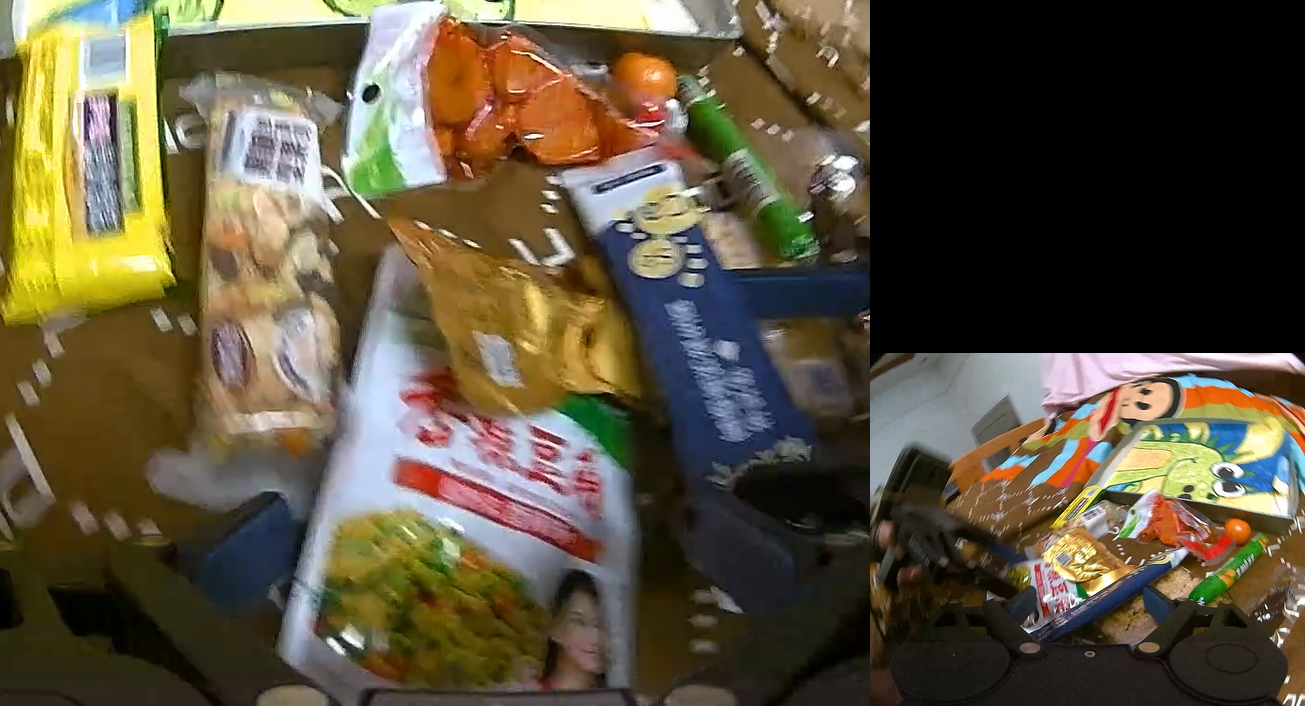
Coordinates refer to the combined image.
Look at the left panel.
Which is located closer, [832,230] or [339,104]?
[339,104]

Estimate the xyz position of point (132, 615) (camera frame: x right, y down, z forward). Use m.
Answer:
(-0.039, 0.033, 0.078)

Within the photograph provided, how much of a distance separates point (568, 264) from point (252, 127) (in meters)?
0.12

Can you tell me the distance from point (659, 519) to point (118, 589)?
0.17m

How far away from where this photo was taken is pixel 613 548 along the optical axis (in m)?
0.19

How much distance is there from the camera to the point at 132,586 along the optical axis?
8.2 cm

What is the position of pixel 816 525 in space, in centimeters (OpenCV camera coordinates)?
(8.7, 4.0, 13.8)

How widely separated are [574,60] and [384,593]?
0.25m

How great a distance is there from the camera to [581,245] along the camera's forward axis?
245mm

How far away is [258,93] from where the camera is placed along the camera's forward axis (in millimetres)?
215

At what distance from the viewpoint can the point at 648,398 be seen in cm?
21.7

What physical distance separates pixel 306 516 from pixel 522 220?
5.44 inches

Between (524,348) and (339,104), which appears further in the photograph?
(339,104)

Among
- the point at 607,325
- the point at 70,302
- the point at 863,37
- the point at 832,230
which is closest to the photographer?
the point at 70,302

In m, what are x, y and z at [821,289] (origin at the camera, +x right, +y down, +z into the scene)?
(0.133, -0.022, 0.213)

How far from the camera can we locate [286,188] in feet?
0.64

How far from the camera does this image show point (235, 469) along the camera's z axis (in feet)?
0.51

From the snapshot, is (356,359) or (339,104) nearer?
(356,359)

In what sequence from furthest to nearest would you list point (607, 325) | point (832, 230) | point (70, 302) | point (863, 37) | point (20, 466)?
point (863, 37)
point (832, 230)
point (607, 325)
point (70, 302)
point (20, 466)

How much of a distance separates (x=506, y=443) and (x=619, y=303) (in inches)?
2.99

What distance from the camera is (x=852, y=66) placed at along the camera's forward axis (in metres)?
0.33

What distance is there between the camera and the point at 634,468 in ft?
0.70

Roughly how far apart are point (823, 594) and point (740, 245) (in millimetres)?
204
